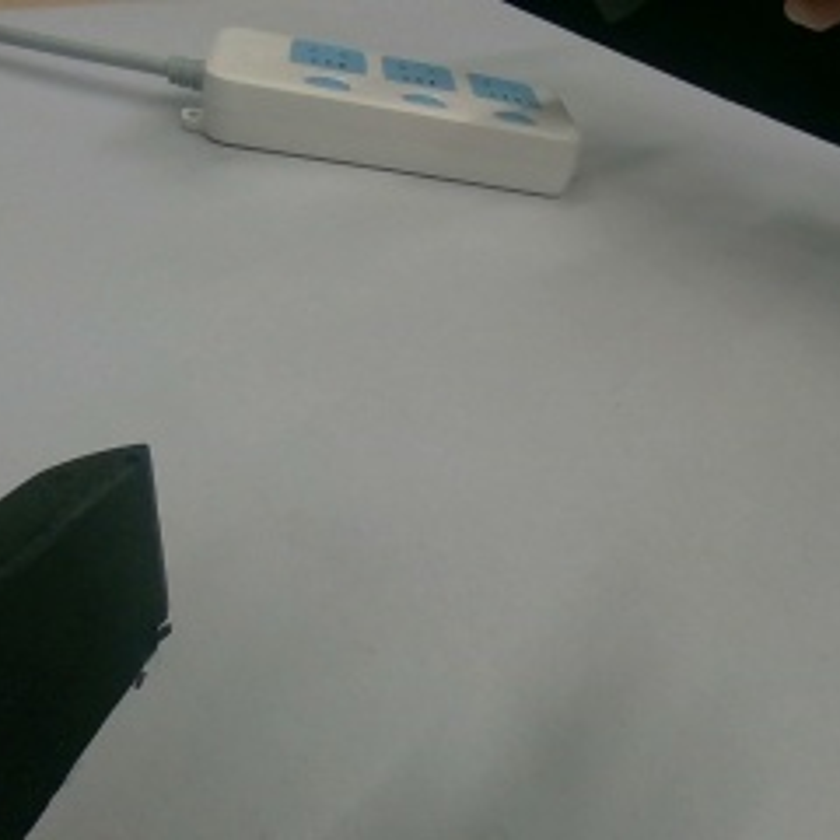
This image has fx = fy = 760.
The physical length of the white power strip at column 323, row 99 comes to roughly 162 mm.
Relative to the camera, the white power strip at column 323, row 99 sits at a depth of 313 mm.
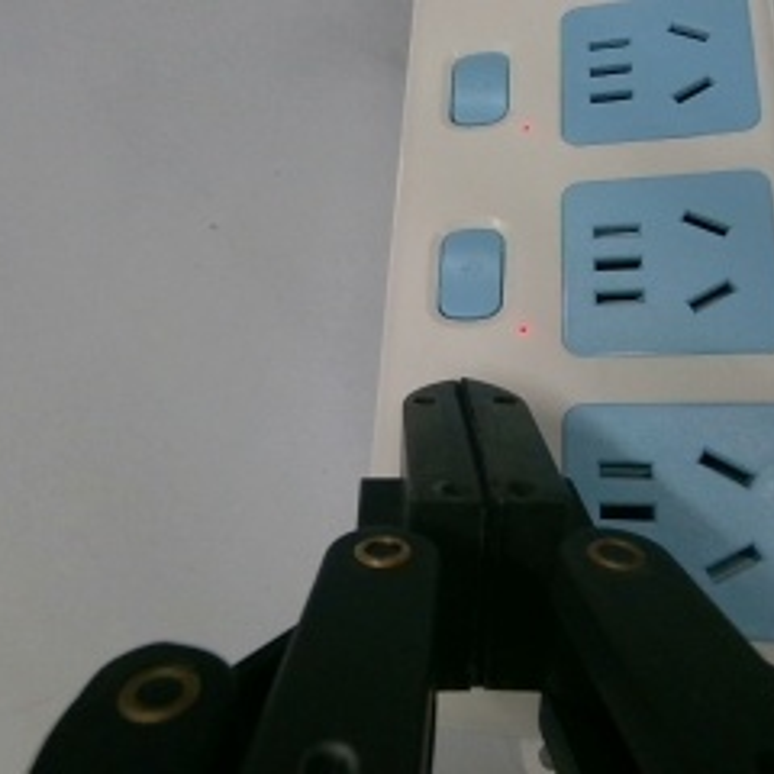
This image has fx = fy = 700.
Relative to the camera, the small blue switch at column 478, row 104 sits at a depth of 137 mm.
